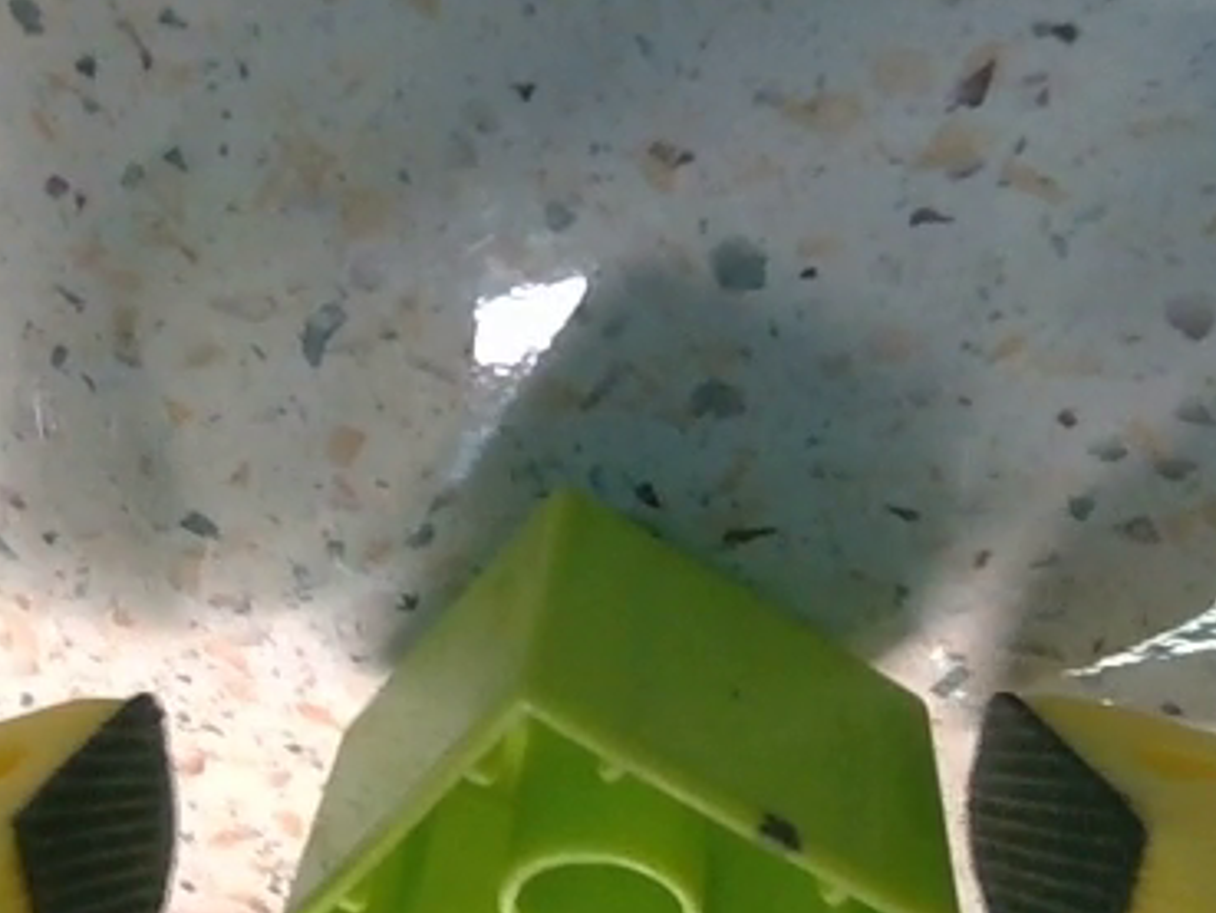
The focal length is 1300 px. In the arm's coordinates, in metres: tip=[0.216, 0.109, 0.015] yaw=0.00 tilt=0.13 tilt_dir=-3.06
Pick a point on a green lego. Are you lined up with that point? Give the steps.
Green lego: at (631, 822)
Spot straight below the gripper: (571, 762)
Offset right in the picture ≈ 0.005 m
Offset up in the picture ≈ 0.004 m
Picture right, in the arm's axes = (cos(yaw), sin(yaw)) = (cos(0.00), sin(0.00)) = (1.000, 0.000)
Picture up, in the arm's axes = (-sin(yaw), cos(yaw)) = (0.000, 1.000)
Move = offset right * picture right + offset up * picture up = 0.005 * (1.000, 0.000) + 0.004 * (0.000, 1.000) = (0.005, 0.004) m
Goal = tip + move = (0.216, 0.109) + (0.005, 0.004) = (0.221, 0.113) m
Length of the move = sqrt(0.005^2 + 0.004^2) = 0.006 m
Lined up (within 0.02 m)? 0.006 < 0.02, so yes
